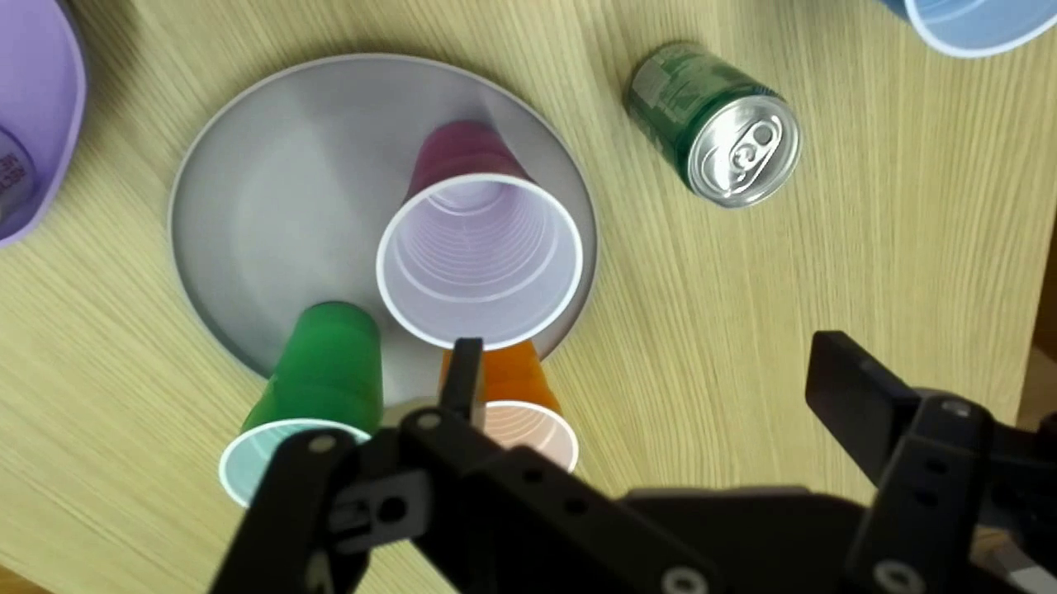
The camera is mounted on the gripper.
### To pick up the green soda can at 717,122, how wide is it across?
approx. 5.3 cm

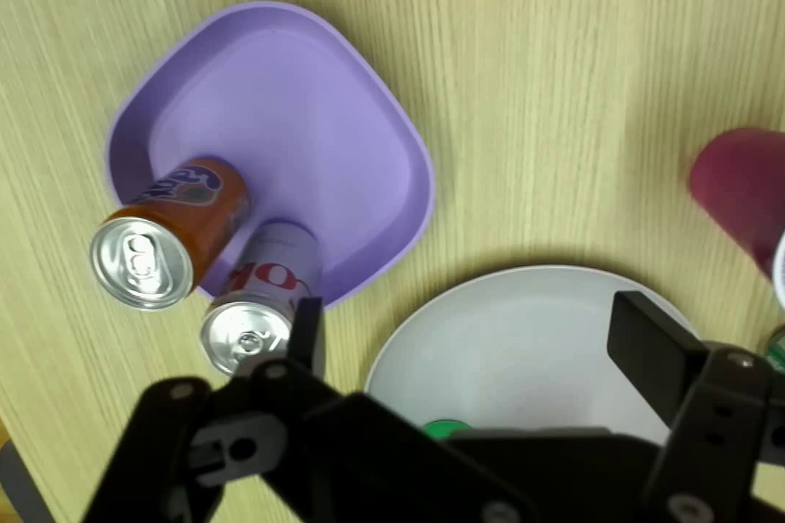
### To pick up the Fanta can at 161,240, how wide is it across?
approx. 5.5 cm

